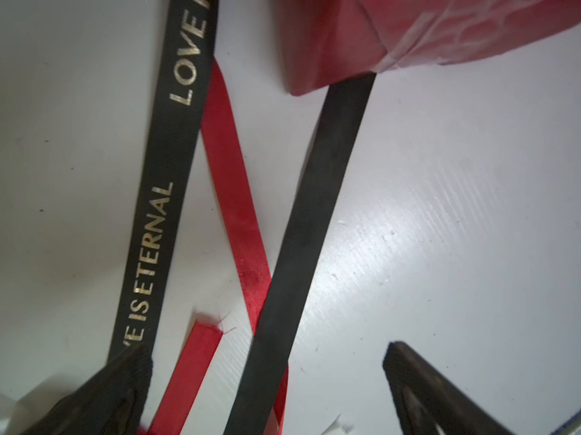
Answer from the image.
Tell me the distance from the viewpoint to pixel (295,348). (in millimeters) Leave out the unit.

163

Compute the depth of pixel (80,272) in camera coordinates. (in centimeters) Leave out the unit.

13.0

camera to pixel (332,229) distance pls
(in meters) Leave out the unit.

0.156

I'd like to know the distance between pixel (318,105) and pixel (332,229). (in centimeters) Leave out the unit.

7.0

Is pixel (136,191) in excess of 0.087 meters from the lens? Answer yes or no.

yes

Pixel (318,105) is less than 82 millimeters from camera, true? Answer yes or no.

no

